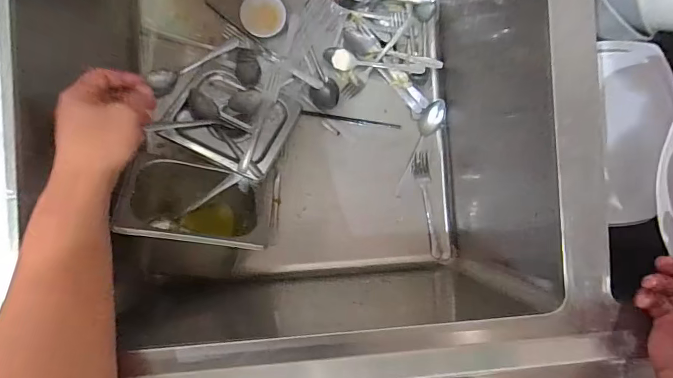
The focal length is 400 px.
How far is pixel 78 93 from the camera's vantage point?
36.0cm

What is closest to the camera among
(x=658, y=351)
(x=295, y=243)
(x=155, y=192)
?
(x=658, y=351)

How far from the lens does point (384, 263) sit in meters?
0.67

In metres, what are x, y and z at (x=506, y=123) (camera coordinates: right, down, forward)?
(0.288, -0.111, 0.683)

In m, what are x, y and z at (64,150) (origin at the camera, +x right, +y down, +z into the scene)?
(-0.231, -0.033, 0.342)

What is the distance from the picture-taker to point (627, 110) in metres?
0.50

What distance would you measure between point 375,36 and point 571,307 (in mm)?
503

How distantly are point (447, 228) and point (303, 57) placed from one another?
0.37 metres

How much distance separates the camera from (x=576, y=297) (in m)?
0.40

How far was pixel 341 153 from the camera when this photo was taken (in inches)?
26.57

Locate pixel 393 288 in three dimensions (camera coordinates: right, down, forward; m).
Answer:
(0.095, 0.166, 0.672)

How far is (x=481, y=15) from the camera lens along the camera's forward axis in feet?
2.16

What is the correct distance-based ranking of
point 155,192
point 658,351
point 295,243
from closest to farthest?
1. point 658,351
2. point 155,192
3. point 295,243

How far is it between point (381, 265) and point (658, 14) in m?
0.49

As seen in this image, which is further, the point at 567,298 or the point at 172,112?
the point at 172,112

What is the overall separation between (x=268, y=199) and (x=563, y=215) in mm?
428

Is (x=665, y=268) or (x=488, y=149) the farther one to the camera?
(x=488, y=149)

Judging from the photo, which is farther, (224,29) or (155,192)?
(224,29)

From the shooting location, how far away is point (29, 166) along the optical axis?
36.7cm

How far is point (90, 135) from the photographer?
34.2 cm

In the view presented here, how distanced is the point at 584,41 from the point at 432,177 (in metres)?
0.32

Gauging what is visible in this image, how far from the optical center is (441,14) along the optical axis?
2.226 ft

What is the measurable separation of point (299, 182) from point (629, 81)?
475 mm
